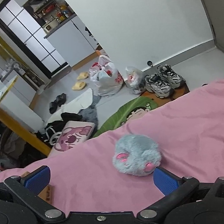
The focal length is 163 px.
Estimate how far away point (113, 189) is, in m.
0.324
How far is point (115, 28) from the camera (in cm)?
101.3
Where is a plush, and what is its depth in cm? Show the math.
Position in the image: (136, 155)
Edges: (133, 175), (142, 134)
Apparent span = √((142 − 133)² + (175 − 134)²) = 42 px
Physical span ≈ 7.6 cm
Depth = focal length × physical span / apparent span = 163 × 7.6 / 42 = 29.5 cm
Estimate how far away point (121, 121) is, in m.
1.123
